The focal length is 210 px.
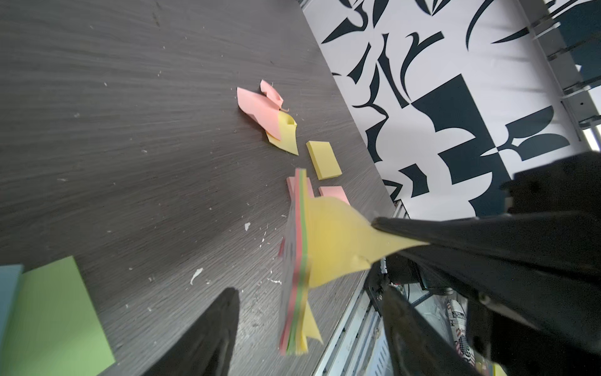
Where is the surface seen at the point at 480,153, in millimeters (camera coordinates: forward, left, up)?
(590, -488, 73)

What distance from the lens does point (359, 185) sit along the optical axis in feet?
1.786

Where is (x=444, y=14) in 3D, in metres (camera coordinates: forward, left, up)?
(0.559, -0.368, 0.416)

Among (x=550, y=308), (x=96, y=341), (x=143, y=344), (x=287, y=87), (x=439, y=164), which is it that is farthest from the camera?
(x=439, y=164)

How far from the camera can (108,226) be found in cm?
17.1

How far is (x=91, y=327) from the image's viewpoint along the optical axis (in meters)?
0.142

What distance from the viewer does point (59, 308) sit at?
0.136 metres

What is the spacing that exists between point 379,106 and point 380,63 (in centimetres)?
12.3

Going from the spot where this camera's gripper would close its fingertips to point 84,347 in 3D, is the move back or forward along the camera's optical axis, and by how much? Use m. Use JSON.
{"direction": "forward", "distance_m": 0.042}

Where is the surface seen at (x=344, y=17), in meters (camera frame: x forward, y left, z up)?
(0.691, -0.127, 0.503)

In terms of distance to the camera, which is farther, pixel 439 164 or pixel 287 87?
pixel 439 164

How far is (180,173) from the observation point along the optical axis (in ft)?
0.745

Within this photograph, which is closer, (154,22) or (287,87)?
(154,22)

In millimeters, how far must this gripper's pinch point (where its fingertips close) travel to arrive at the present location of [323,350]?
251

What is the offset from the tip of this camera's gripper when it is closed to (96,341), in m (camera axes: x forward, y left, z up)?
(0.046, 0.141, -0.051)

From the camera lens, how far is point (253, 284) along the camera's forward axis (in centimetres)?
24.3

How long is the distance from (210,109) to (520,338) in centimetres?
34.1

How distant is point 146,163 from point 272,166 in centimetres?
16.6

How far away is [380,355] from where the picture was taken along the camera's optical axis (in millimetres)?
358

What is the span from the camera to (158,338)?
0.559ft

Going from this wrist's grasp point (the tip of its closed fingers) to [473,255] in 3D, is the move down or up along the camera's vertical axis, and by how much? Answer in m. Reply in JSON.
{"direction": "up", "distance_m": 0.021}

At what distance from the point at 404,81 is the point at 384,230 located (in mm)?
679

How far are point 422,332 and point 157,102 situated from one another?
0.293 meters

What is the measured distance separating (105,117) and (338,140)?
0.447 m

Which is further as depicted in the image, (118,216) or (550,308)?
(118,216)

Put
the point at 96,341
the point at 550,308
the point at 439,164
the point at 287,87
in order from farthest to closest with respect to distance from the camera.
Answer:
the point at 439,164
the point at 287,87
the point at 96,341
the point at 550,308

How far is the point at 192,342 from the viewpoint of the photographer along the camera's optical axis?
64mm
